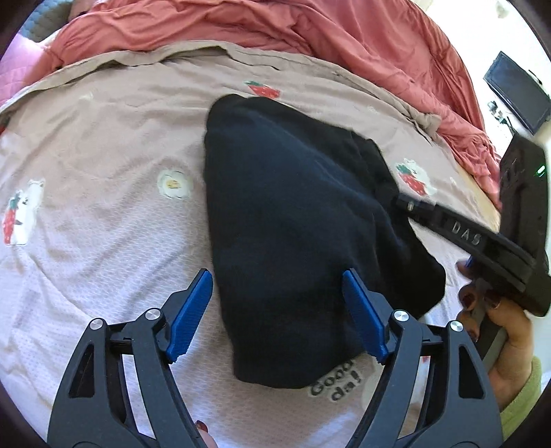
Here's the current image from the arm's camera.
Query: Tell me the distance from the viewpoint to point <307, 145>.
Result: Maybe 0.170 m.
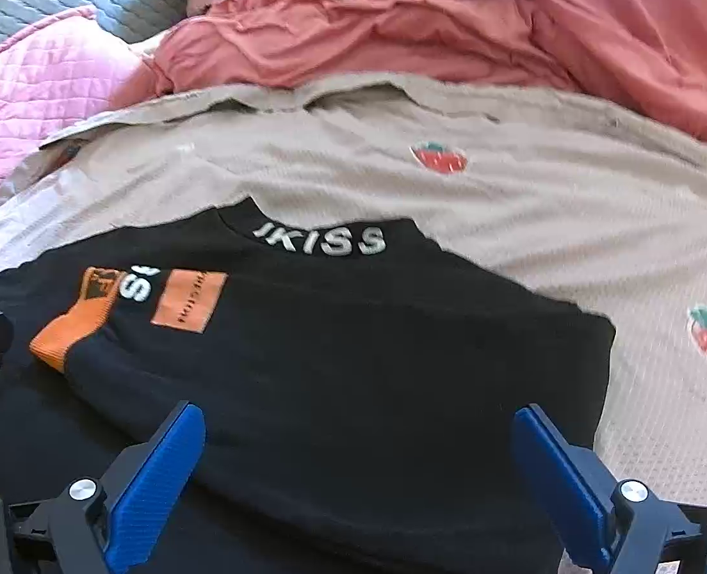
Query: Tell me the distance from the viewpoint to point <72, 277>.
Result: Maybe 0.270 m.
